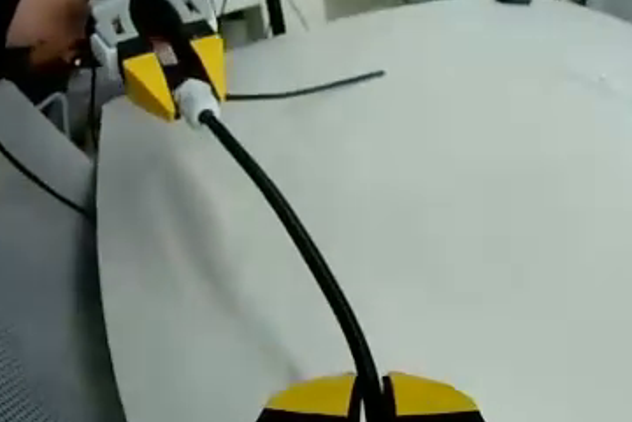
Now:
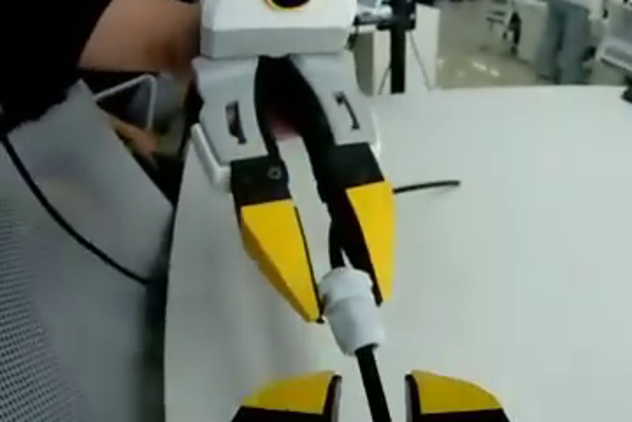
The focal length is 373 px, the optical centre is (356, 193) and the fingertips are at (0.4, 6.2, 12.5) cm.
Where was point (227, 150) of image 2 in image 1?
[114, 40]
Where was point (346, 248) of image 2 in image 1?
[191, 75]
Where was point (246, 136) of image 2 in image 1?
[126, 30]
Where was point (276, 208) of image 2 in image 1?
[145, 58]
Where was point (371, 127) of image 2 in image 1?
[214, 11]
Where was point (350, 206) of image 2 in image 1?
[193, 50]
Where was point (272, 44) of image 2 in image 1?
out of view
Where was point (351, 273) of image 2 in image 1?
[193, 81]
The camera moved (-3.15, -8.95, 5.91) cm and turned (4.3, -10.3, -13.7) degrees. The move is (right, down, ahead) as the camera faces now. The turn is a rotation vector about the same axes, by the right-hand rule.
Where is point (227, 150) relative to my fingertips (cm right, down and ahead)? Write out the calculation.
In image 1: (114, 40)
Lens distortion: too large to triangulate
Estimated depth ~ 14.6 cm
Right of the camera ~ -5.3 cm
Down from the camera ~ -1.8 cm
From the fingertips = (right, down, depth) - fingertips = (-5.3, -1.8, 14.6) - (0.4, 6.2, 12.5) = (-5.7, -8.0, 2.1) cm
Between the fingers? no
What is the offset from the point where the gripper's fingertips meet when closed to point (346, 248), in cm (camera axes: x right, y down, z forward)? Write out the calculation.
In image 1: (191, 75)
Lens distortion: too large to triangulate
Estimated depth ~ 15.4 cm
Right of the camera = (x - centre x) * depth / focal length = (346 - 356) * 15.4 / 373 = -0.4 cm
Down from the camera = (y - centre y) * depth / focal length = (248 - 193) * 15.4 / 373 = 2.3 cm
From the fingertips = (right, down, depth) - fingertips = (-0.4, 2.3, 15.4) - (0.4, 6.2, 12.5) = (-0.8, -3.9, 2.9) cm
Between the fingers? no
